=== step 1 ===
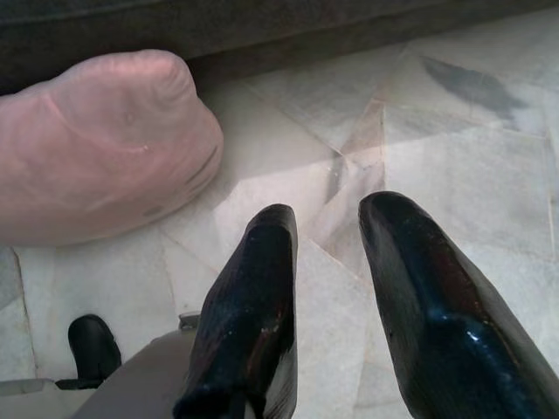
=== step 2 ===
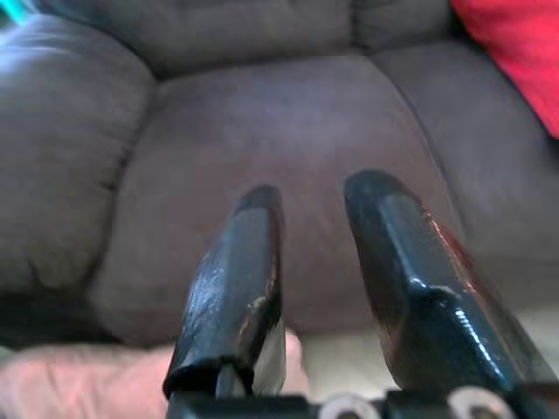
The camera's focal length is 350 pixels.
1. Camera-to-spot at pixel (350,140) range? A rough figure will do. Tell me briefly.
Looks like 51 centimeters.
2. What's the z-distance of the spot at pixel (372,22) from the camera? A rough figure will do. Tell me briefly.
Estimated at 78 centimeters.
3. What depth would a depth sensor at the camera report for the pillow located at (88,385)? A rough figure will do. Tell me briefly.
Roughly 46 centimeters from the viewpoint.
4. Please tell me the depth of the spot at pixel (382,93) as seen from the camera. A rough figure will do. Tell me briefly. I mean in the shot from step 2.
Its depth is about 61 centimeters.
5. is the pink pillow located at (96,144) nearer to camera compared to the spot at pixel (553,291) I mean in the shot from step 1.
yes
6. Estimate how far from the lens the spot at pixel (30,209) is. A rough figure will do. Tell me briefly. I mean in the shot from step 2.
The depth is 38 centimeters.
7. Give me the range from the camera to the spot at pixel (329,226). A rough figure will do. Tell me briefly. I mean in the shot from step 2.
It's about 45 centimeters away.
